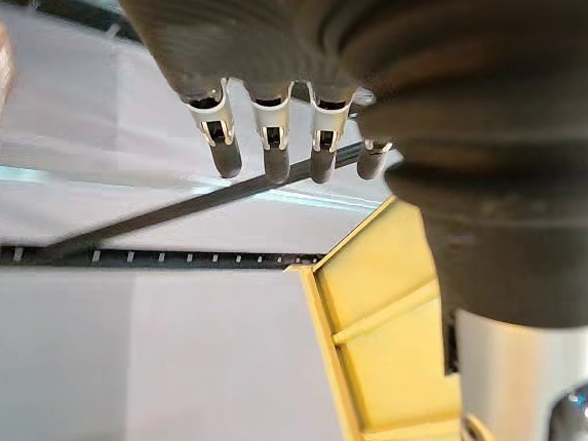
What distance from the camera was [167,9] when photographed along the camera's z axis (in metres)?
0.069

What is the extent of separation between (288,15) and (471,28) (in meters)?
0.038

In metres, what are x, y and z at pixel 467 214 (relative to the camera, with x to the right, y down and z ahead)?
(0.027, -0.001, 0.048)

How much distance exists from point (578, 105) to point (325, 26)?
0.048m

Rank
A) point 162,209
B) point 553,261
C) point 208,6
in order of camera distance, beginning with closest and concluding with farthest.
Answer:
point 553,261
point 208,6
point 162,209

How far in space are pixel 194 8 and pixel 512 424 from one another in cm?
10.0

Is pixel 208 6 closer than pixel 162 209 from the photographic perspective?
Yes

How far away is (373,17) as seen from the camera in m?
0.059

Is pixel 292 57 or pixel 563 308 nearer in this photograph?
pixel 563 308

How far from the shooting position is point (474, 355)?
5.2 centimetres

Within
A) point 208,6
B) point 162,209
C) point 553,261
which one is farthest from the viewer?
point 162,209

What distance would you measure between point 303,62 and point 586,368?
8.5 cm

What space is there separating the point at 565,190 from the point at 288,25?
0.208 ft

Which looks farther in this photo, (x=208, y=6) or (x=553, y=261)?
(x=208, y=6)

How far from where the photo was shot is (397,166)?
0.066 metres

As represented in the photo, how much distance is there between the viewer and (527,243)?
0.044 metres

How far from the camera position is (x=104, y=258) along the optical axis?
0.526 meters

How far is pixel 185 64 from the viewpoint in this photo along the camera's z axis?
88 mm

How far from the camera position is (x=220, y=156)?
0.167 meters

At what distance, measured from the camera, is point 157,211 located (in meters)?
0.477

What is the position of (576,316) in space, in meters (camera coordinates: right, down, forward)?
(0.041, 0.014, 0.042)

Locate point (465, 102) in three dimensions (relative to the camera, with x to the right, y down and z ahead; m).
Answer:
(0.027, -0.019, 0.049)

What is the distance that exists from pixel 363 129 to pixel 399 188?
0.072 ft
